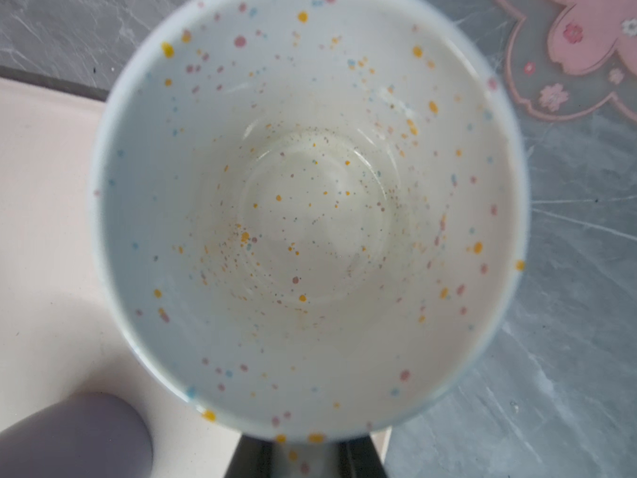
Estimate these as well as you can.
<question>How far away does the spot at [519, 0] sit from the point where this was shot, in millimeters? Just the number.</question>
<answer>189</answer>
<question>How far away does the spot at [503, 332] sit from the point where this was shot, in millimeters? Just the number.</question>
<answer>199</answer>
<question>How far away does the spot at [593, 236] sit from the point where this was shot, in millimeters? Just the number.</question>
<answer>195</answer>
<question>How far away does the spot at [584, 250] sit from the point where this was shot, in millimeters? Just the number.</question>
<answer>196</answer>
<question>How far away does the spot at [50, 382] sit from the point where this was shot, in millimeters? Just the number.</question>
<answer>206</answer>
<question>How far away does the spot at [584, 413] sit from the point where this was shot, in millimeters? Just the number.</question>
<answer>200</answer>
